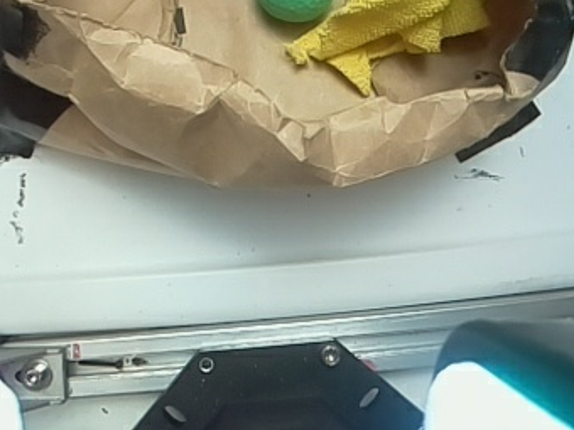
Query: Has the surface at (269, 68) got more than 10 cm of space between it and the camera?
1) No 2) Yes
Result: 2) Yes
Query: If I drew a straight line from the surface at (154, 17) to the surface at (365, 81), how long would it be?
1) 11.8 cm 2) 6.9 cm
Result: 1) 11.8 cm
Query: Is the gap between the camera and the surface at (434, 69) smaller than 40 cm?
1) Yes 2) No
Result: 1) Yes
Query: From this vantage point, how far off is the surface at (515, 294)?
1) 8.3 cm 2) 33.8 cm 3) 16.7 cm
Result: 2) 33.8 cm
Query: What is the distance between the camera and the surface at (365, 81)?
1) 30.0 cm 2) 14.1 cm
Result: 1) 30.0 cm
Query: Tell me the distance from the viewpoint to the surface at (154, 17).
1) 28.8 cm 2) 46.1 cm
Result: 1) 28.8 cm
